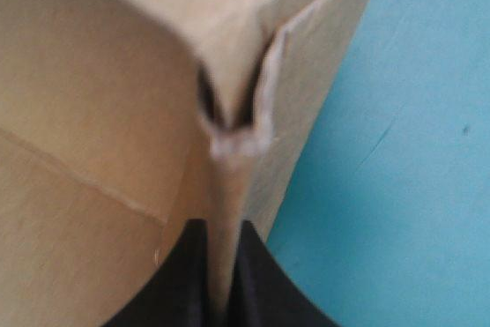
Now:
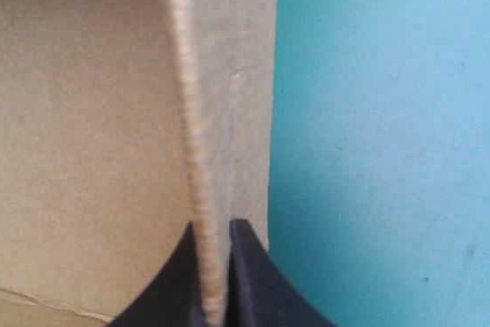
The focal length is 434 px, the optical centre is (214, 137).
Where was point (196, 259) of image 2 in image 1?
on the gripper
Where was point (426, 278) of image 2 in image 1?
[470, 138]
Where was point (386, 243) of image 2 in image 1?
[416, 86]
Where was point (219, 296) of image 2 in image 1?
moved
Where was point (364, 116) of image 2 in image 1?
out of view
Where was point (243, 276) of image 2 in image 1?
on the gripper
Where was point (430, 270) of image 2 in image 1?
[479, 125]
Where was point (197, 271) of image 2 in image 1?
on the gripper
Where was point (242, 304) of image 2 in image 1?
on the gripper
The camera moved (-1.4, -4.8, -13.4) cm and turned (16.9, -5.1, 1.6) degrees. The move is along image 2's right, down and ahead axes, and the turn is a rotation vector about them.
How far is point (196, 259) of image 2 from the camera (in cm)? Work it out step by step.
In image 1: it moves with the camera, so can't triangulate
Depth ~ 9.4 cm
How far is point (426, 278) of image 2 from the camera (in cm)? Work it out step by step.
In image 1: (470, 138)
Lens distortion: small
Corrected for the turn = (470, 138) rotated by (-16.9, 5.1, -1.6) degrees = (540, 265)
Parallax in x = 540 - 426 = 114 px
Pixels from centre = 540 - 214 = 326 px
Depth = (focal length * move right - pixels from centre * move ahead) / parallax = (434 * (-1.4) - 326 * (-13.4)) / 114 = (-607.6 - (-4368.4)) / 114 = 3760.8 / 114 = 33.0 cm
